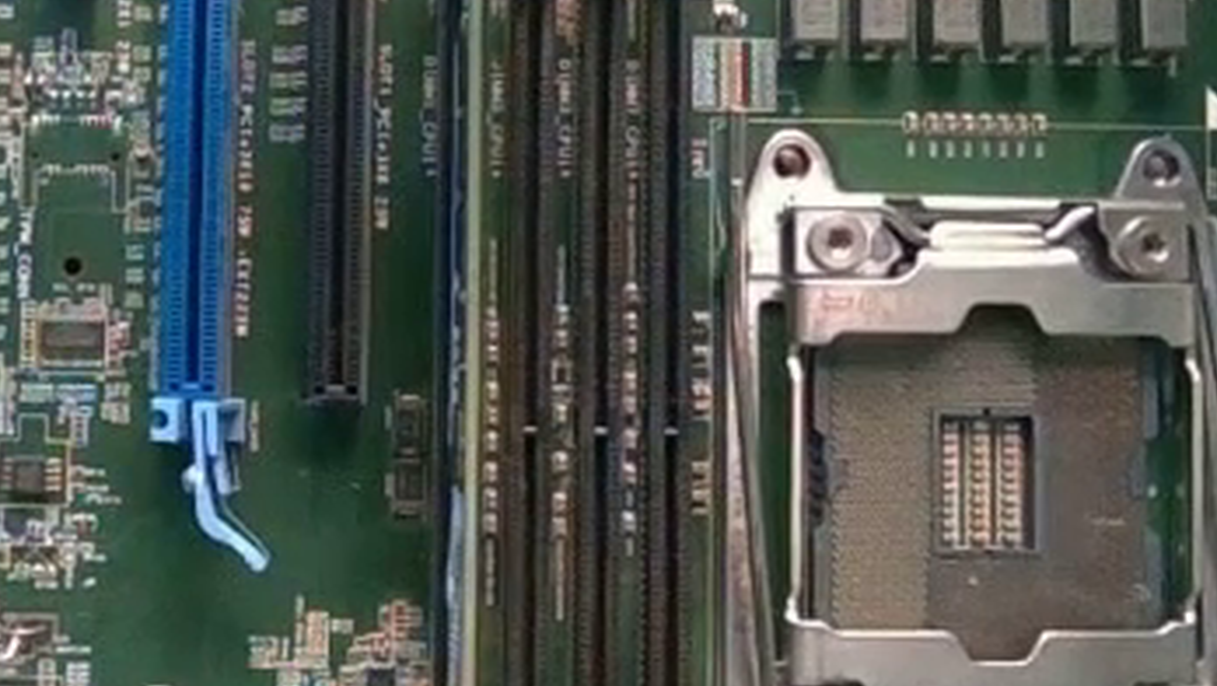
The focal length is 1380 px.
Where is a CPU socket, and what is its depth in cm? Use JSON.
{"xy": [977, 579], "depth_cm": 20.0}
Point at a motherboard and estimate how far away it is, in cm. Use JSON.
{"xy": [337, 218], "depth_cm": 20.0}
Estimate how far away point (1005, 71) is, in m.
0.21
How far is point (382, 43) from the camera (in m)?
0.21
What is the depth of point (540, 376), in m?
0.20
